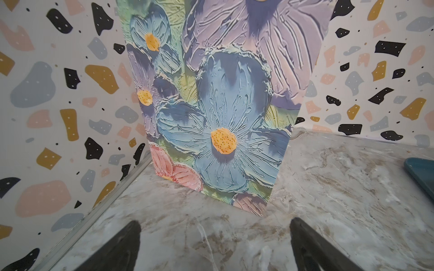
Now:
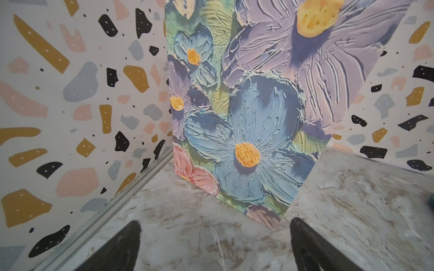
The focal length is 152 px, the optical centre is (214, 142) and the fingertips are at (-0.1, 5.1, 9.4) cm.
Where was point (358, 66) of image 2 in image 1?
[314, 24]
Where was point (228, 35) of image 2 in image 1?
[183, 11]
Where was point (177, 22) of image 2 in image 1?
[129, 6]
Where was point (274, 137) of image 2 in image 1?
[247, 117]
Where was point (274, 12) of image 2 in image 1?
out of view
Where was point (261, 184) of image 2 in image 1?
[242, 170]
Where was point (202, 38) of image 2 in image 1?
[157, 19]
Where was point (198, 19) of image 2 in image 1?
out of view
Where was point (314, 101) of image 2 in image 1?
[279, 71]
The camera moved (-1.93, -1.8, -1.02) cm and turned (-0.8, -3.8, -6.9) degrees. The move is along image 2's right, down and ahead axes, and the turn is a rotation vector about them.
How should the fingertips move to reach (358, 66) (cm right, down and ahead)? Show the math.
Same point in image 1: (314, 24)
Lens distortion: small, but non-square pixels can throw off triangulation
Estimated depth ≈ 11.5 cm
Right of the camera ≈ 10.9 cm
Down from the camera ≈ -5.5 cm
Offset = (right, down, depth) − fingertips = (10.9, -5.5, 11.5) − (-0.1, 5.1, 9.4) = (11.0, -10.6, 2.1) cm
Between the fingers? no
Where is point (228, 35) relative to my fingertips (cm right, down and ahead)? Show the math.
Same point in image 1: (183, 11)
Lens distortion: small
With the camera's turn undone = (183, 11) rotated by (0.8, 3.8, 6.9) degrees = (209, 6)
Disparity in y = 6 − 35 = -29 px
Pixels from centre = 6 − 142 = -136 px
Depth = (focal length × move down − pixels from centre × move ahead) ÷ disparity = (152 × (-1.8) − (-136) × (-1.02)) ÷ (-29) = (-273.6 − 138.72) ÷ (-29) = -412.32 ÷ (-29) = 14.2 cm
Right of the camera ≈ 1.3 cm
Down from the camera ≈ -9.4 cm
Offset = (right, down, depth) − fingertips = (1.3, -9.4, 14.2) − (-0.1, 5.1, 9.4) = (1.4, -14.5, 4.8) cm
Between the fingers? no
